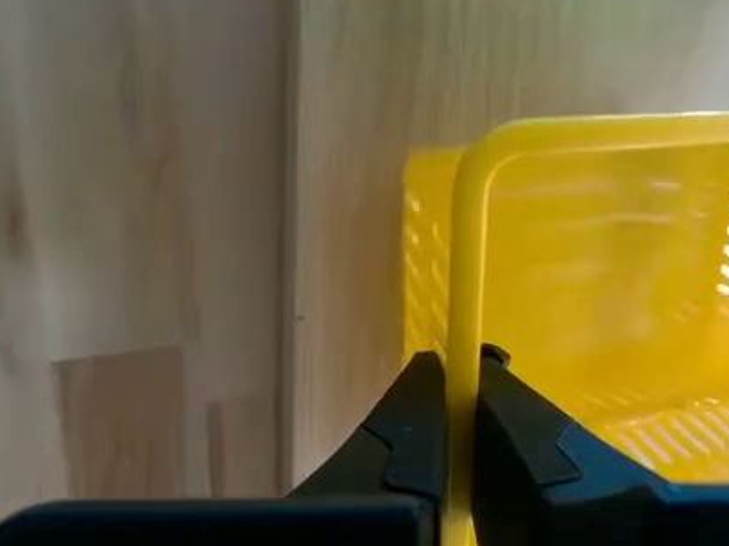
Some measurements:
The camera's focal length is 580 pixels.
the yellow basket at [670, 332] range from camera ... 217 mm
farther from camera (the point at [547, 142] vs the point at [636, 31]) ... The point at [636, 31]
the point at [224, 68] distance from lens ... 176 mm
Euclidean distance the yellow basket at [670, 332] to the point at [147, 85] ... 201 mm
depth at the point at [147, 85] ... 170 mm
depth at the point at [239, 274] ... 194 mm
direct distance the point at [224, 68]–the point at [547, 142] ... 126 mm
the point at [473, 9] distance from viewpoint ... 194 mm
